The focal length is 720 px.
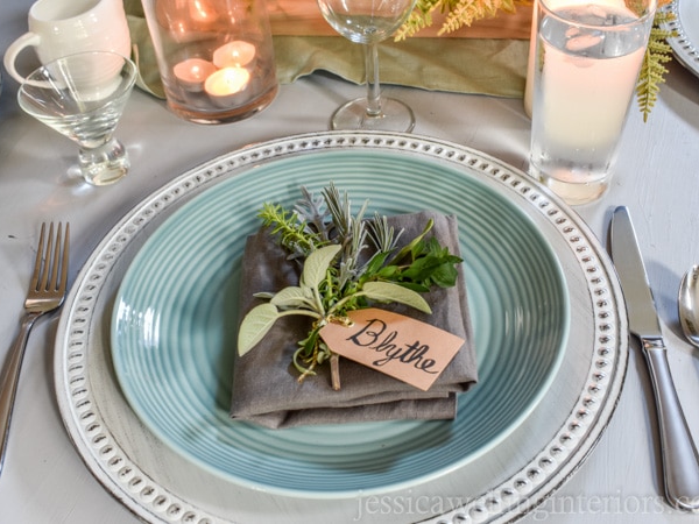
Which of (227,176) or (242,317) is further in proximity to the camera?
(227,176)

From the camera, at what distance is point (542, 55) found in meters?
0.65

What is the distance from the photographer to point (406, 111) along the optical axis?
0.83 metres

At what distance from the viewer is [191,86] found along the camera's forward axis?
0.85 m

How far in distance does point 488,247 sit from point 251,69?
1.29 ft

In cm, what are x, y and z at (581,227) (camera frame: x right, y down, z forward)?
(21, -3, 64)

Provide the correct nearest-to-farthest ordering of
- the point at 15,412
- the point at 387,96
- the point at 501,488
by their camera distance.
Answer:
the point at 501,488 < the point at 15,412 < the point at 387,96

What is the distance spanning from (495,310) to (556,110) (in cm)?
21

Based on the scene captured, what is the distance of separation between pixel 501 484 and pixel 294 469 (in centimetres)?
14

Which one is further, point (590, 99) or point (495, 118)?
point (495, 118)

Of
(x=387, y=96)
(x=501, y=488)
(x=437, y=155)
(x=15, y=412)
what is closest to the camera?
(x=501, y=488)

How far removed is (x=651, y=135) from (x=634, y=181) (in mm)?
81

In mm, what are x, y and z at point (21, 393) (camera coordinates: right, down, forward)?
(-271, 108, 595)

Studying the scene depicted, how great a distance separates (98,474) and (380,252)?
270 mm

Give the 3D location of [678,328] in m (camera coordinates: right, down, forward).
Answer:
(0.27, 0.05, 0.58)

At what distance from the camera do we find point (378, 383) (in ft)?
1.70

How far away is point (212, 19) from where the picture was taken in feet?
2.86

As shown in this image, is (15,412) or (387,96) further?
(387,96)

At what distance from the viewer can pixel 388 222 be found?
2.10ft

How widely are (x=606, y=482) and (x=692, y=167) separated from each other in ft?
1.22

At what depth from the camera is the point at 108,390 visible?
0.56 meters

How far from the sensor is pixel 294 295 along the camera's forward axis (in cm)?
54

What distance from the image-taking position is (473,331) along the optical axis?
0.58 meters
